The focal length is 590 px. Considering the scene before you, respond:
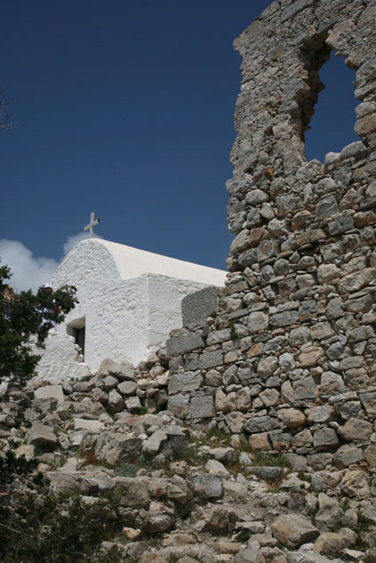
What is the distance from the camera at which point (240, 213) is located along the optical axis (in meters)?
8.97

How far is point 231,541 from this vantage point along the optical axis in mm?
5633

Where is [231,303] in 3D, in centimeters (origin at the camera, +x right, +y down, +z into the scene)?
(64, 32, 868)

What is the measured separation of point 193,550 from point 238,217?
5.09m

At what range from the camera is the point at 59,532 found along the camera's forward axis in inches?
188

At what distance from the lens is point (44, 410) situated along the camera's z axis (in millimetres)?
8661

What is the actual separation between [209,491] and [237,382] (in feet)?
7.06

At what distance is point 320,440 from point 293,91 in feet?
16.3

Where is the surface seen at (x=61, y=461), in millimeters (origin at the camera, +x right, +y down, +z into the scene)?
(-1461, 2077, 6873)

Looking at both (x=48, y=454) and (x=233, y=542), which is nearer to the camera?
(x=233, y=542)

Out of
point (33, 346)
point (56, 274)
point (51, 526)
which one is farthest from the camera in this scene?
point (56, 274)

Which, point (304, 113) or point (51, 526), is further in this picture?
point (304, 113)

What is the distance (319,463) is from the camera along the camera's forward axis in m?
6.99

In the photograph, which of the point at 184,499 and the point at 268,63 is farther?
the point at 268,63

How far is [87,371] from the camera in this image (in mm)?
12145

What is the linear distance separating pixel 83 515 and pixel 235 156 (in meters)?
6.05

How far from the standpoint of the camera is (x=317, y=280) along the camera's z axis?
7.67 m

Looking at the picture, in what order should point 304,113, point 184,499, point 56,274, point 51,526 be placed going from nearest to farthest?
point 51,526 → point 184,499 → point 304,113 → point 56,274

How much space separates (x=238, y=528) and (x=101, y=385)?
4473 mm

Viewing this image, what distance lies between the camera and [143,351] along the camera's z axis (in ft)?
37.3

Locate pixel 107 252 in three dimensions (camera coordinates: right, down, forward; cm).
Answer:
(-180, -65, 1318)

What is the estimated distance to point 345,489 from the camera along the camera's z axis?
650cm

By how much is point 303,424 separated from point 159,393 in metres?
2.75
